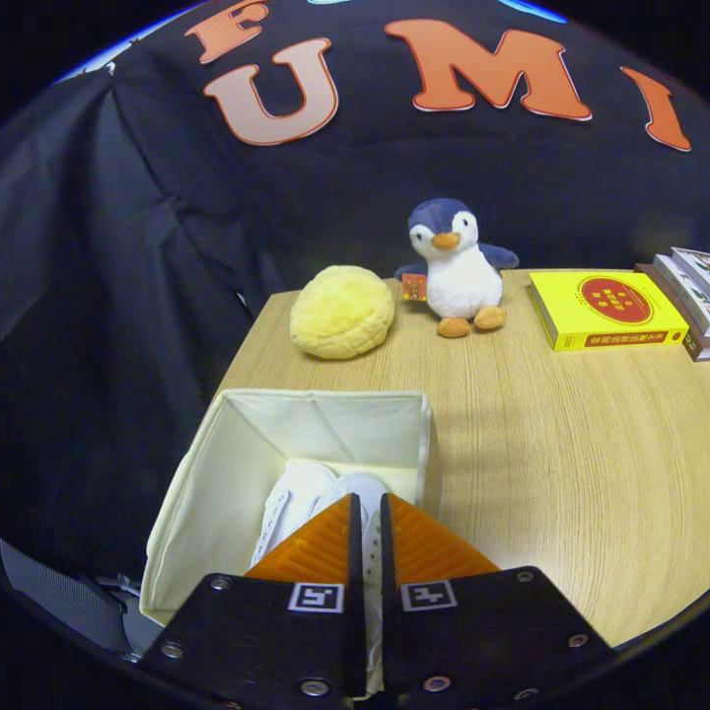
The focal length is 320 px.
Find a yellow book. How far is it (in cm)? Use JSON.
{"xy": [605, 308], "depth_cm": 39.8}
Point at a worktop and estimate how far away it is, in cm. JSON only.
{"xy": [591, 473], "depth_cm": 28.2}
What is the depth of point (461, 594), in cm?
6.2
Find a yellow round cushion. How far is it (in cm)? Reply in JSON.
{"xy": [341, 311], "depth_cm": 43.6}
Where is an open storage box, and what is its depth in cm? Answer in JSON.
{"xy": [236, 463], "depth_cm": 27.9}
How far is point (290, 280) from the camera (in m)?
0.91
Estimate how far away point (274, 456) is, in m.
0.34
